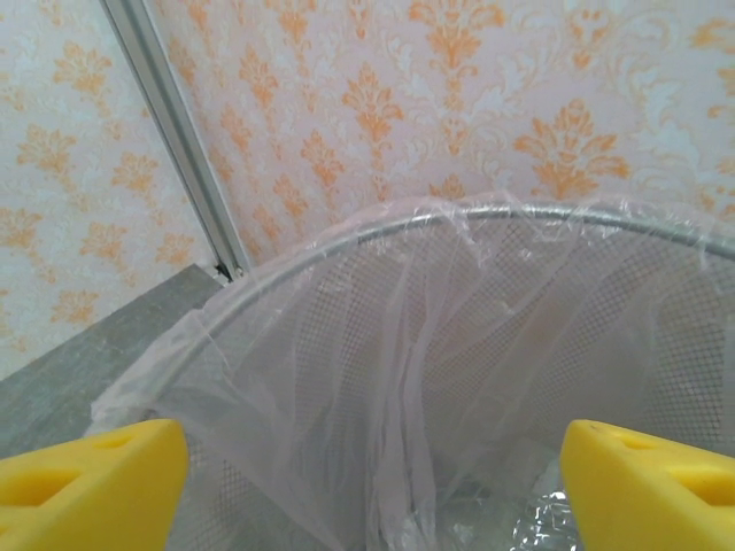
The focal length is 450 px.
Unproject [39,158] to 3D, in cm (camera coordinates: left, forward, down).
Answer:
(36.2, 48.3, -12.3)

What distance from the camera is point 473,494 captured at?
309 mm

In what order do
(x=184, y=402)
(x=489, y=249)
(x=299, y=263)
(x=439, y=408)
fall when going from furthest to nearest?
(x=439, y=408), (x=489, y=249), (x=299, y=263), (x=184, y=402)

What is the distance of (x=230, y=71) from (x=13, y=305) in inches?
14.93

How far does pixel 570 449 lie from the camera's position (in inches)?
3.59

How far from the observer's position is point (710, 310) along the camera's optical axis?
0.627ft

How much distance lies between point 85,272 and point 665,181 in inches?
24.22

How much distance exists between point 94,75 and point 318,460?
19.25 inches

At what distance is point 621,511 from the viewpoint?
0.240ft

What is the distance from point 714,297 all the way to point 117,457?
21.9cm

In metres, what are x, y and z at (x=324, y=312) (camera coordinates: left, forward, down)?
(0.022, 0.210, 0.019)

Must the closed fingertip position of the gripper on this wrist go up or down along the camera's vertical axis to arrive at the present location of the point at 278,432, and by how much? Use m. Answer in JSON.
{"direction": "down", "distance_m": 0.038}

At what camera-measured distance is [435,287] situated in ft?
0.758

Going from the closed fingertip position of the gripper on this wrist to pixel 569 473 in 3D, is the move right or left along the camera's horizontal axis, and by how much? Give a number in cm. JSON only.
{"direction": "right", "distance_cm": 4.0}

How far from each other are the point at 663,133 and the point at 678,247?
0.162ft

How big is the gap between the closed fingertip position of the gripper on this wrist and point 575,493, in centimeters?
4.1

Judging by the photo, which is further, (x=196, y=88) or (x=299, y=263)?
(x=196, y=88)

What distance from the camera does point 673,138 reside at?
190mm

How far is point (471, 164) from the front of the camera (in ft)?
0.907

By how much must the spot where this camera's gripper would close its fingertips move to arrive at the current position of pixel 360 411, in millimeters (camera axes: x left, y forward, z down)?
(7, 158, 43)

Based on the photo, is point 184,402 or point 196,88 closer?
point 184,402

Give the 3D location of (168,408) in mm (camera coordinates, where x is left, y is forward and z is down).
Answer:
(69, 152, 46)

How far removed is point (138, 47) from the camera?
1.591 feet

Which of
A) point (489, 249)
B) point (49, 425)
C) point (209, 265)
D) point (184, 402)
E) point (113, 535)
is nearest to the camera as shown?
point (113, 535)

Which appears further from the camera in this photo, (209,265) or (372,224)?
(209,265)

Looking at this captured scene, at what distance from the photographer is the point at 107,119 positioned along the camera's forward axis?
0.514 metres

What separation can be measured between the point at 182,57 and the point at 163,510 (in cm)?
50.6
